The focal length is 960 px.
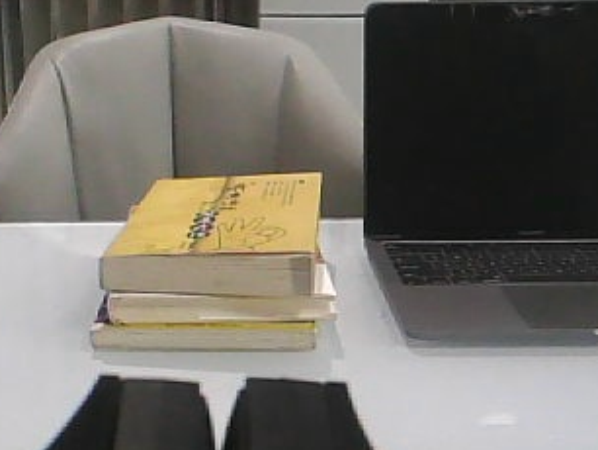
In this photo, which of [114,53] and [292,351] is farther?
[114,53]

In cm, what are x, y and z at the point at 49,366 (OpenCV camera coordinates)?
(-16.3, 9.3, 61.8)

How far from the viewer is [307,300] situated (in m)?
0.65

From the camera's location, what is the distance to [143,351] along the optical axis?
0.64 meters

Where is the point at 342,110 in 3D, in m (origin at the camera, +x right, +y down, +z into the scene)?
(0.053, -0.140, 1.180)

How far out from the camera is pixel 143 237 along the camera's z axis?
2.212 feet

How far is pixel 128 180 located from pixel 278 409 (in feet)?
3.62

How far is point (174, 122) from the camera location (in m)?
1.20

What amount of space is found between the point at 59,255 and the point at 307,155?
1.402 ft

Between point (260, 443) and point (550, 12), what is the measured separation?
31.37 inches

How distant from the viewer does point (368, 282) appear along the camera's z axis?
30.49 inches

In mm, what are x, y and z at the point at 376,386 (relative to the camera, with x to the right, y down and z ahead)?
(47, 100, 599)

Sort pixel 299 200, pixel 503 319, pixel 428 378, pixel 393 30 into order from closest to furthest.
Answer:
pixel 428 378 < pixel 503 319 < pixel 299 200 < pixel 393 30

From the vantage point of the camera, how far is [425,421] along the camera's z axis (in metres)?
0.56

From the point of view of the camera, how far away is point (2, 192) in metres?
1.06

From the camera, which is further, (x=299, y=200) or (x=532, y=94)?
(x=532, y=94)

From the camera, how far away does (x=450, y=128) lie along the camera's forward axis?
844mm

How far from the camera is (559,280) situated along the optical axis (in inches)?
29.86

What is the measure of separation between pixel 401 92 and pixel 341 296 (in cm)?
19.9

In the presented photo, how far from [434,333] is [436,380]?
0.181 feet

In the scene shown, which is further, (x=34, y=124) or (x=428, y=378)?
(x=34, y=124)

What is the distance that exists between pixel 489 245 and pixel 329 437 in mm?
757

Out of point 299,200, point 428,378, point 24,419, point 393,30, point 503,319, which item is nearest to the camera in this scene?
point 24,419
